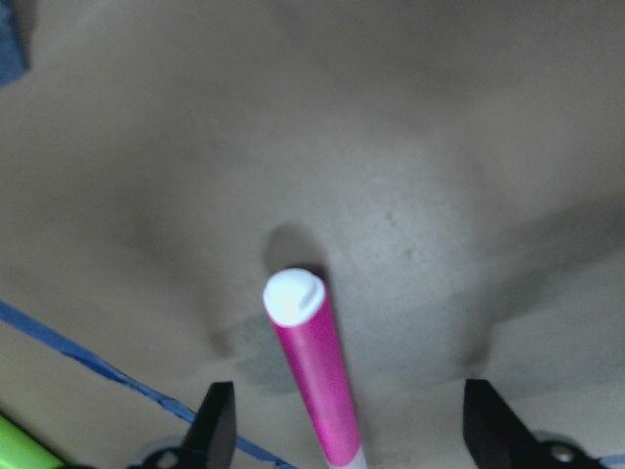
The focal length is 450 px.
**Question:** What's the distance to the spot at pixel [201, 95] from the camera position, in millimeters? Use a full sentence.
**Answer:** The spot at pixel [201, 95] has a depth from the camera of 81 millimeters.

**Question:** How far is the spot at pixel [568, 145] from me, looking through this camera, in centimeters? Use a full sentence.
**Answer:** The spot at pixel [568, 145] sits 8.4 centimeters from the camera.

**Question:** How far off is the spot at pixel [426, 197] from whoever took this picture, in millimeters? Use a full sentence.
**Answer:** The distance from the camera to the spot at pixel [426, 197] is 95 millimeters.

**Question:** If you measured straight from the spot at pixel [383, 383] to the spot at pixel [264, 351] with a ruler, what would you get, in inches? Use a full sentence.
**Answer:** The direct distance between the spot at pixel [383, 383] and the spot at pixel [264, 351] works out to 1.7 inches.

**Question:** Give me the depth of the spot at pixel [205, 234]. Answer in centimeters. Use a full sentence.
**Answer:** Seen from the camera, the spot at pixel [205, 234] lies at a depth of 10.6 centimeters.

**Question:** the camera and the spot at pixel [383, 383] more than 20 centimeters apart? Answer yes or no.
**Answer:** no

